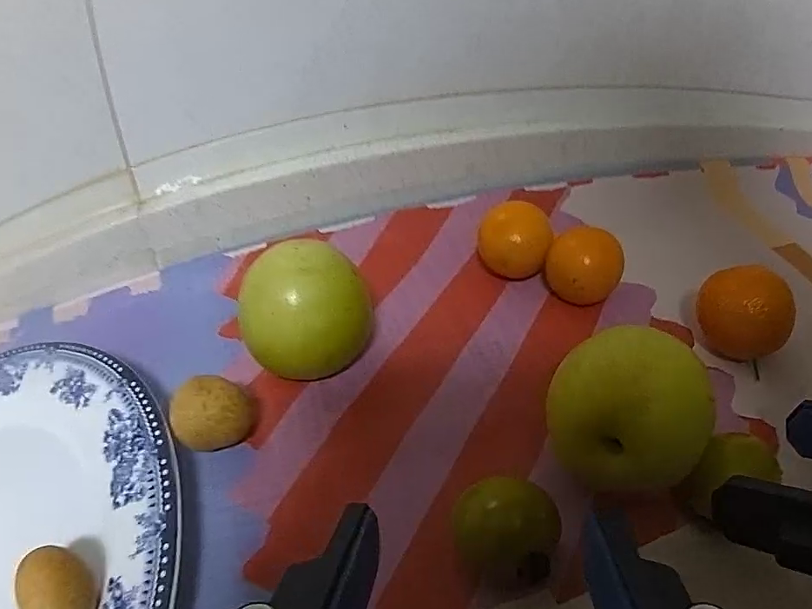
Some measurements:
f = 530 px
Prompt: Moving the tan fruit at (213, 412) only sideways to close the gap with the orange at (584, 267), does it go right or left?
Response: Right.

Prompt: If the wrist camera were rolled a full turn about its viewing axis before the shot, which side of the tan fruit at (213, 412) would the orange at (584, 267) appear on, right or left?
Response: Right.

